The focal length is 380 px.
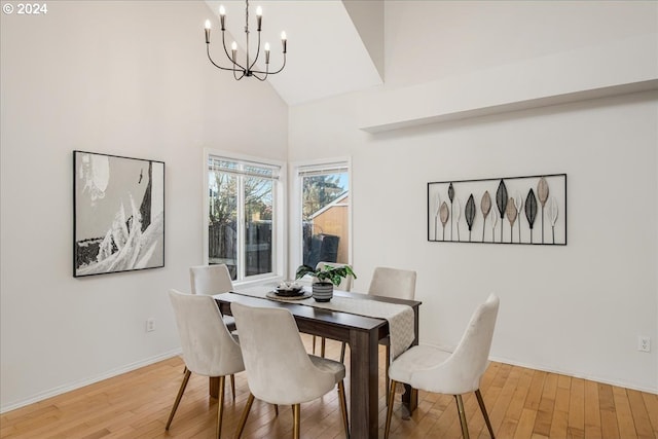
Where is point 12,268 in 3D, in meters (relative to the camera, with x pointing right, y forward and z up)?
(-2.24, 2.71, -0.35)

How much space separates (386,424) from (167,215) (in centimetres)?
267

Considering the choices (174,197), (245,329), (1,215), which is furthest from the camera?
(174,197)

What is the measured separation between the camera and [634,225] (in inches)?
120

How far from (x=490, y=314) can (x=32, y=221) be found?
3.16 meters

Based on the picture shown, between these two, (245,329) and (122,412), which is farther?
(122,412)

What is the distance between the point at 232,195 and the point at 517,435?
11.6ft

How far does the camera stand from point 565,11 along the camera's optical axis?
3252mm

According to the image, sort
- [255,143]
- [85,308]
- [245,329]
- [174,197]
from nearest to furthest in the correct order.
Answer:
[245,329]
[85,308]
[174,197]
[255,143]

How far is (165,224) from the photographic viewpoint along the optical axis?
367 centimetres

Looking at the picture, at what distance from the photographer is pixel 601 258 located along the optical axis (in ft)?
10.4

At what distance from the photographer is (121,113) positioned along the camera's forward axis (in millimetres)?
3332

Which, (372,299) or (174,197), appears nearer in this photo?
(372,299)

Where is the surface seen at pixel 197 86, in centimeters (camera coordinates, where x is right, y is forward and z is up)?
(-135, 396, 137)

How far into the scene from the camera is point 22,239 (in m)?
2.75

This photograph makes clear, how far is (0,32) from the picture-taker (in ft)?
8.69

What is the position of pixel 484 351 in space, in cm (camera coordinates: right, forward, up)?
(86, 212, -73)

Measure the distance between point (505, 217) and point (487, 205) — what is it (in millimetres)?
192

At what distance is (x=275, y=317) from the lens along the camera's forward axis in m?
1.88

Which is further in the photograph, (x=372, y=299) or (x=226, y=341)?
(x=372, y=299)

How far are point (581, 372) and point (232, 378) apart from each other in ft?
9.47

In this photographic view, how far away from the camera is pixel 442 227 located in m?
3.91

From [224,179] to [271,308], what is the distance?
279 centimetres
